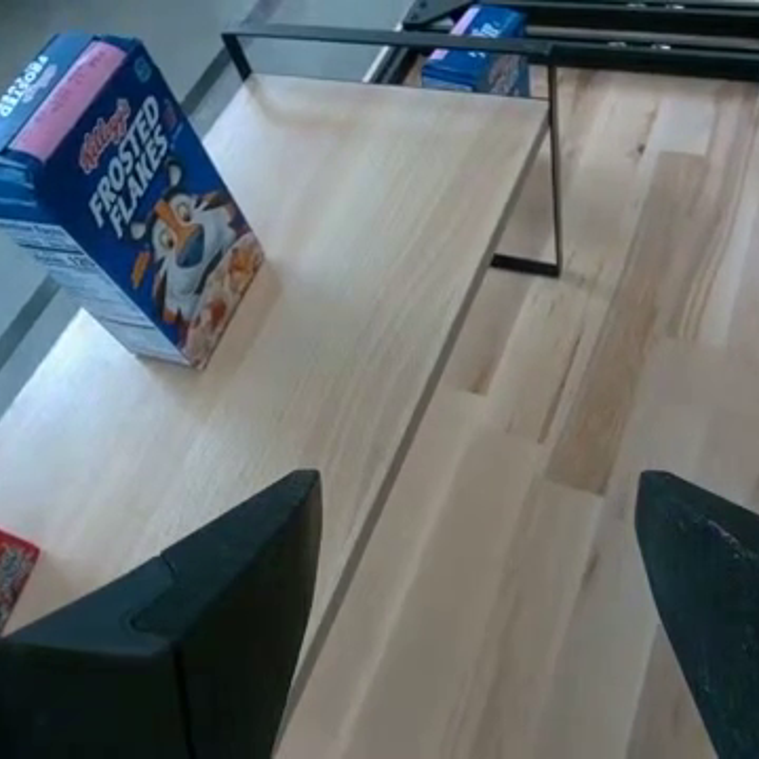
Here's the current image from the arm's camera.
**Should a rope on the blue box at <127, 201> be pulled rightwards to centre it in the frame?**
yes

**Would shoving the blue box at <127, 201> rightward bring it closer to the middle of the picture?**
yes

